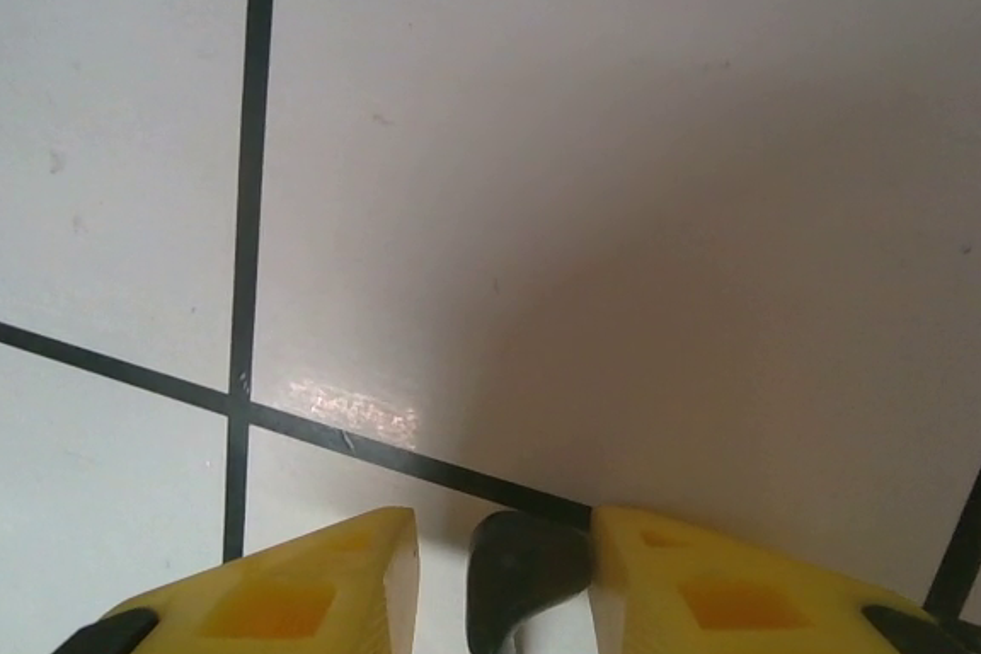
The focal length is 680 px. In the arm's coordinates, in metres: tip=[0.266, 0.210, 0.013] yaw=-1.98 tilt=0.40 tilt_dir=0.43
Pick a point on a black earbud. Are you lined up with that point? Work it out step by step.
Black earbud: pixel (528, 559)
Where the gripper would land: (504, 539)
Offset right in the image: about 0.005 m
Offset up in the image: about 0.002 m
Image right, in the arm's axes = (cos(yaw), sin(yaw)) = (cos(-1.98), sin(-1.98)) = (-0.398, -0.917)
Image up, in the arm's axes = (-sin(yaw), cos(yaw)) = (0.917, -0.398)
Move = offset right * image right + offset up * image up = 0.005 * (-0.398, -0.917) + 0.002 * (0.917, -0.398) = (0.000, -0.005) m
Target = tip + move = (0.266, 0.210) + (0.000, -0.005) = (0.266, 0.205) m
Distance to move = sqrt(0.000^2 + (-0.005)^2) = 0.005 m
Lined up (within 0.02 m)? 0.005 < 0.02, so yes
